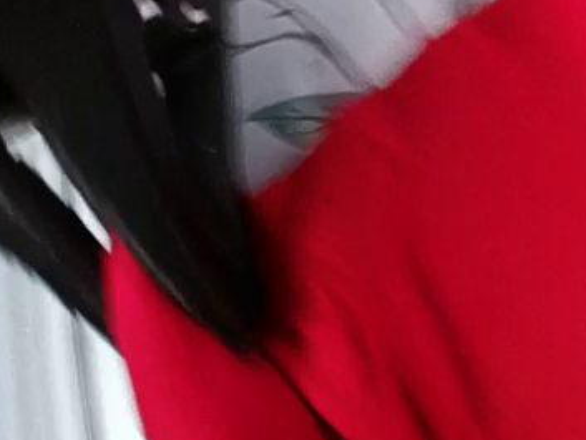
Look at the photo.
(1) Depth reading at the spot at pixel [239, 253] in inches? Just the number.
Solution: 3.9
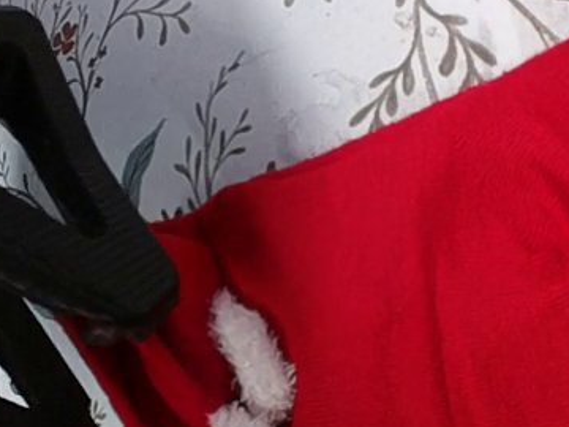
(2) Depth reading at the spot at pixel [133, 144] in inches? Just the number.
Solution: 5.6
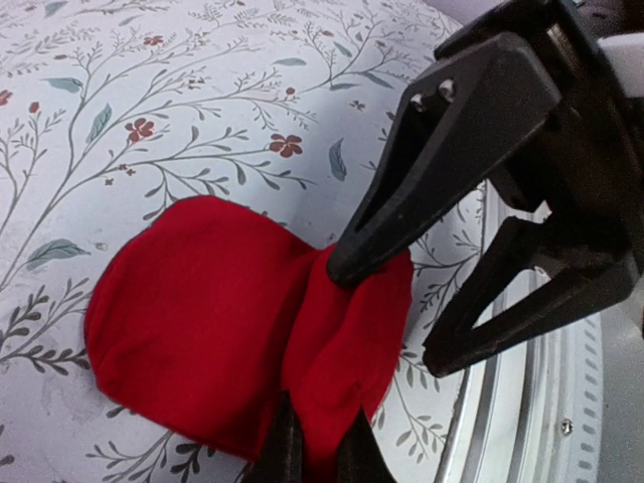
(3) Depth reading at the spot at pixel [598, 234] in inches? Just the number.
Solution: 3.5
